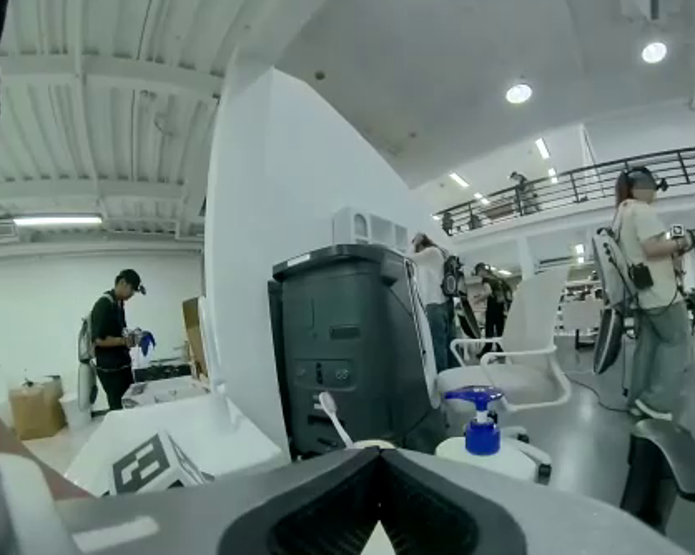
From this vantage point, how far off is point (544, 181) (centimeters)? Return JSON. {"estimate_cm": 476.6}
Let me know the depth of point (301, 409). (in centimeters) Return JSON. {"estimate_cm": 97.4}
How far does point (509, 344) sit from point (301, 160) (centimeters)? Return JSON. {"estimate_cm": 235.3}
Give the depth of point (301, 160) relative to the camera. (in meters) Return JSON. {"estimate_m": 2.428}
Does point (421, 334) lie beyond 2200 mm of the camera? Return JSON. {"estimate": false}
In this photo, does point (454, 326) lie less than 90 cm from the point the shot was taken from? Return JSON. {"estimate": false}
